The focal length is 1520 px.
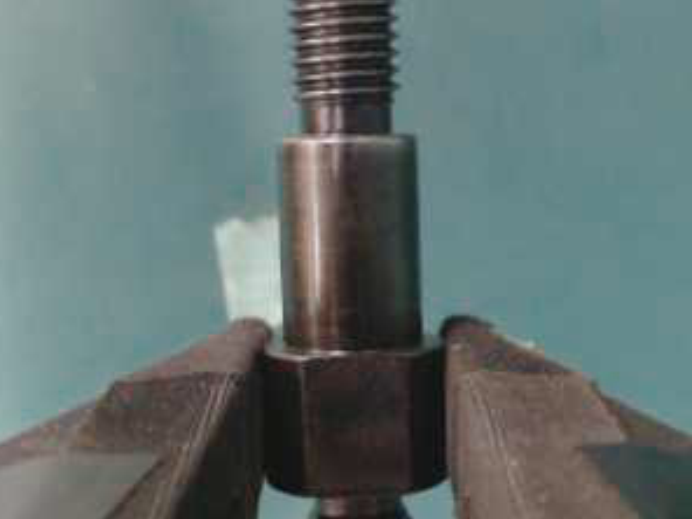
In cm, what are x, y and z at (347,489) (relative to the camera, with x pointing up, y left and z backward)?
(-2.2, 0.0, -14.6)

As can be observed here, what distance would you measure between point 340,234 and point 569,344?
0.244 ft

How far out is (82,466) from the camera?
9.6 centimetres

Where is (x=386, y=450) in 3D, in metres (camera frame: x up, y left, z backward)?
(-0.018, -0.004, -0.146)

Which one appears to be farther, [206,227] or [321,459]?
[206,227]

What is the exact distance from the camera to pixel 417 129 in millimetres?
216

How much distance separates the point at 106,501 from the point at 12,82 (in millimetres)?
144

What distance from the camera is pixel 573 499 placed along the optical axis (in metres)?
0.089

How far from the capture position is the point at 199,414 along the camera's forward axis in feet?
0.363

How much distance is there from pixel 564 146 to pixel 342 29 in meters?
0.074

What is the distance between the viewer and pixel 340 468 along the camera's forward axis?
146 mm

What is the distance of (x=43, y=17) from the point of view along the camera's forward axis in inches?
8.72

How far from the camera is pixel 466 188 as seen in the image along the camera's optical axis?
8.46 inches

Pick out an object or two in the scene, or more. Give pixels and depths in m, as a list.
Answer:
- rod (349, 265): 0.146 m

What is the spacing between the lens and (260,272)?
215 millimetres

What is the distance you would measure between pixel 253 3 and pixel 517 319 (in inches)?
2.31

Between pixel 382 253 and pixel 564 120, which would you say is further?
pixel 564 120
